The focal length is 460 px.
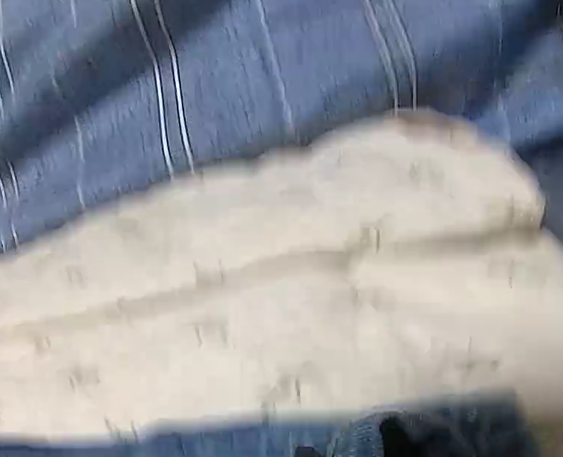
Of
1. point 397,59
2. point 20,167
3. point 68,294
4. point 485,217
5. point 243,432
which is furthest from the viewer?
point 20,167

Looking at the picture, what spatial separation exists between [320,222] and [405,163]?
6.0 centimetres

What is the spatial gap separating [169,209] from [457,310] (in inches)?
7.35

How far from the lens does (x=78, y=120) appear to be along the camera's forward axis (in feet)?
1.048

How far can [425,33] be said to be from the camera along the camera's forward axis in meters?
0.282

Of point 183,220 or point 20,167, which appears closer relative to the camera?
point 183,220

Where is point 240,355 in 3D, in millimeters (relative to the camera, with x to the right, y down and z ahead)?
(-17, 50, 178)

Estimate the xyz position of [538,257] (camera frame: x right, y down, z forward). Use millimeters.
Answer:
(121, 9, 193)

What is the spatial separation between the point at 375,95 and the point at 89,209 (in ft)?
0.695

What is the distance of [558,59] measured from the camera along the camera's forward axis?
28.3 centimetres

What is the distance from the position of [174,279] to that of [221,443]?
0.340 feet

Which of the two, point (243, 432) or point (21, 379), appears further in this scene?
point (21, 379)

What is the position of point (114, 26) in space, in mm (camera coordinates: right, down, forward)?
(-119, -147, 286)

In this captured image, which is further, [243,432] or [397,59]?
[397,59]

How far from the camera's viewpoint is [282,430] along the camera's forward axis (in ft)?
0.465

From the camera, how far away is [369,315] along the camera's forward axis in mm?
181

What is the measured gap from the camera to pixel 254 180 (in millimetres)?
287

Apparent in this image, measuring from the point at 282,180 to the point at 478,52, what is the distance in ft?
0.540

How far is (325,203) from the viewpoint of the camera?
232 millimetres

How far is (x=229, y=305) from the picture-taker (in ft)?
0.674

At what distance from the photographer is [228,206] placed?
0.266m

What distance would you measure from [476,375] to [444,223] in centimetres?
7.6

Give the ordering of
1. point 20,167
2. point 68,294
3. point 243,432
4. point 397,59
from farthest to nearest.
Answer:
1. point 20,167
2. point 397,59
3. point 68,294
4. point 243,432
